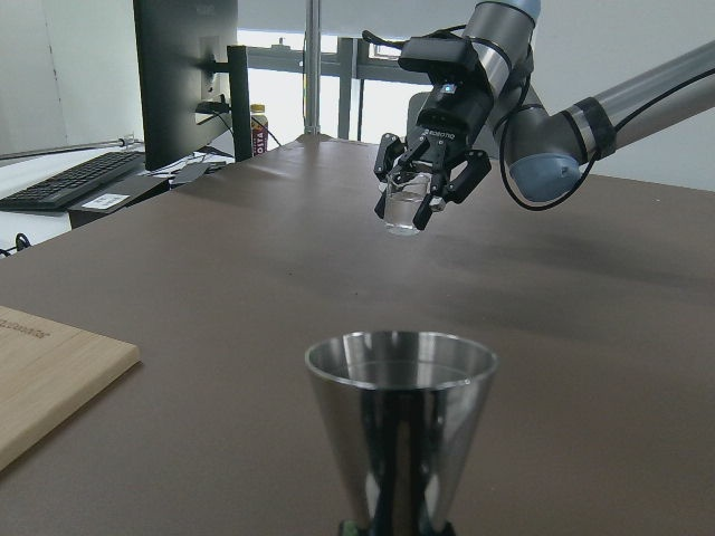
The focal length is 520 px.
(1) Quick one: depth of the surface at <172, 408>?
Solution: Roughly 17.1 inches.
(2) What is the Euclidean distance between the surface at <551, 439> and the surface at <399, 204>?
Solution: Roughly 11.5 inches.
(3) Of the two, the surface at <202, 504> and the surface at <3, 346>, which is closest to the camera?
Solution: The surface at <202, 504>.
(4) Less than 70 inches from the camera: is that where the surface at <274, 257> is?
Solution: Yep.
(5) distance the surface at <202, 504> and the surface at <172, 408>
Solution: Roughly 4.1 inches.
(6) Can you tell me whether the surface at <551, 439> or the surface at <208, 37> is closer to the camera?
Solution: The surface at <551, 439>.
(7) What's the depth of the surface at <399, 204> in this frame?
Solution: Roughly 23.3 inches.
